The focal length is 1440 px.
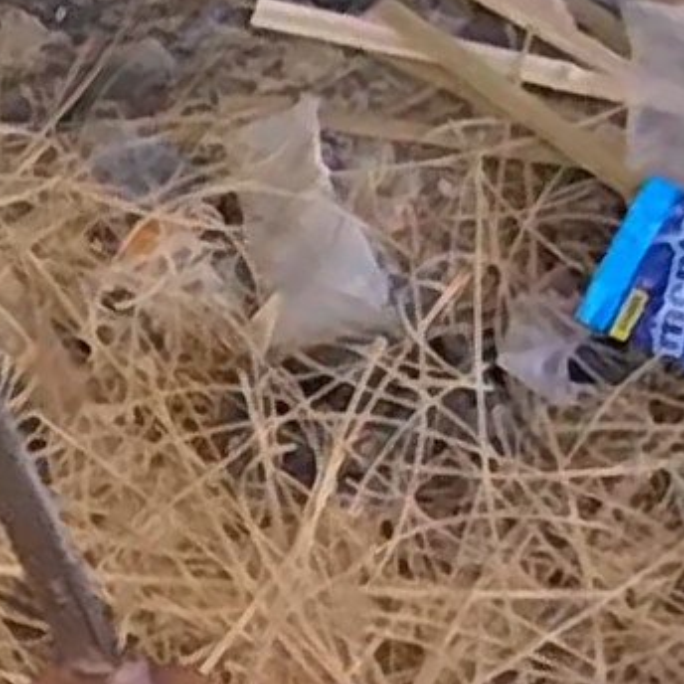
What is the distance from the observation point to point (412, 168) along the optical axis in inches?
47.65

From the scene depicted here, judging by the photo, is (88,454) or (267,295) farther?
(267,295)

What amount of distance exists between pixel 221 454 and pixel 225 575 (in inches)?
3.64

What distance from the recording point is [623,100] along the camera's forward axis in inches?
49.20

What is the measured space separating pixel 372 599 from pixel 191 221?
365 mm

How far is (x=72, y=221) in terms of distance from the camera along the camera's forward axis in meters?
1.089

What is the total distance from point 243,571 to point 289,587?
3.3 centimetres

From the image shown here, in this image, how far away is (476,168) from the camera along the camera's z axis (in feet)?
3.905

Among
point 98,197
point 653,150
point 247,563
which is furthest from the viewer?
point 653,150

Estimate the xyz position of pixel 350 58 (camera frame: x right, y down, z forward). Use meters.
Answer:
(0.008, -0.251, 1.271)

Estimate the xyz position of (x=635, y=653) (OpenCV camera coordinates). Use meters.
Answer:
(0.189, 0.200, 0.939)

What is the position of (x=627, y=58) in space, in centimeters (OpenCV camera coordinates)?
(24.7, -24.6, 125.6)

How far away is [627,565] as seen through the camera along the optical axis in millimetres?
971

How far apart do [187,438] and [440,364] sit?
0.204 m

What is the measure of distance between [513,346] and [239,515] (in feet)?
1.006

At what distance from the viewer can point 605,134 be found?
1227mm

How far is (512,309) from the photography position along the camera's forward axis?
1.107 meters

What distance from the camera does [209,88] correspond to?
125.9 centimetres

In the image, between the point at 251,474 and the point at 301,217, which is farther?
the point at 301,217

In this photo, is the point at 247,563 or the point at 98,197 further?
the point at 98,197

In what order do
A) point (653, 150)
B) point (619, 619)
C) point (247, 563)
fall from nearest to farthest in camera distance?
point (247, 563) < point (619, 619) < point (653, 150)

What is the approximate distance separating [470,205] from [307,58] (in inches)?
8.78

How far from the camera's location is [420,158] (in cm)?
121.4
